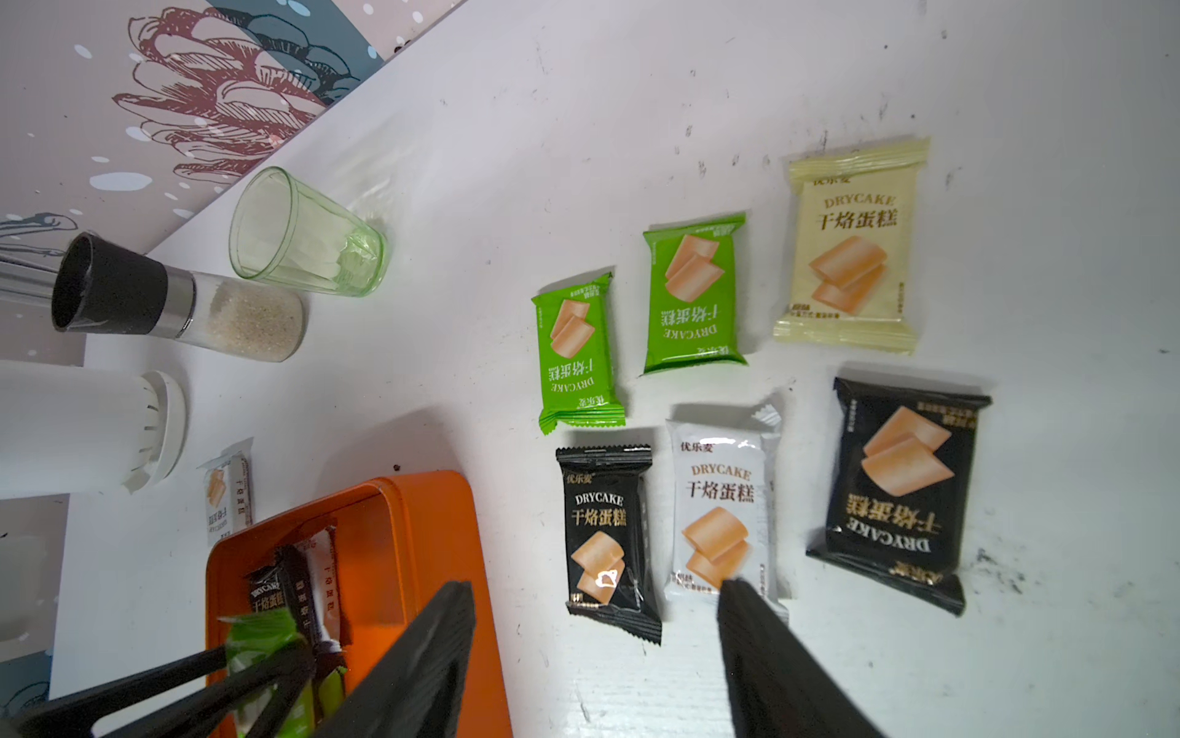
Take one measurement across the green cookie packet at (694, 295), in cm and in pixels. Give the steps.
True span: about 6.8 cm
Edge pixels: (693, 224), (695, 364)
Span in the image = sqrt((695 - 693)^2 + (364 - 224)^2) = 140 px
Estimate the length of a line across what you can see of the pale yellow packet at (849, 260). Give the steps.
True span: about 8.3 cm
Edge pixels: (844, 344), (857, 151)
Span in the image = sqrt((857 - 844)^2 + (344 - 151)^2) = 193 px
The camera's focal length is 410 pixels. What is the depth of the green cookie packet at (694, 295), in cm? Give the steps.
Depth = focal length * true span / span in the image = 410 * 6.8 / 140 = 19.9 cm
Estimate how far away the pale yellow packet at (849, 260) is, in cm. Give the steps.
Depth = focal length * true span / span in the image = 410 * 8.3 / 193 = 17.6 cm
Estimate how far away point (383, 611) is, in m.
0.28
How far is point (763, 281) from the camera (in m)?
0.21
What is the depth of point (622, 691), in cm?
21.4
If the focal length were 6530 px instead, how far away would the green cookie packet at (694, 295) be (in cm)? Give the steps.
Depth = focal length * true span / span in the image = 6530 * 6.8 / 140 = 317.2 cm
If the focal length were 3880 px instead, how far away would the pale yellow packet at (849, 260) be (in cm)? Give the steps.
Depth = focal length * true span / span in the image = 3880 * 8.3 / 193 = 166.9 cm
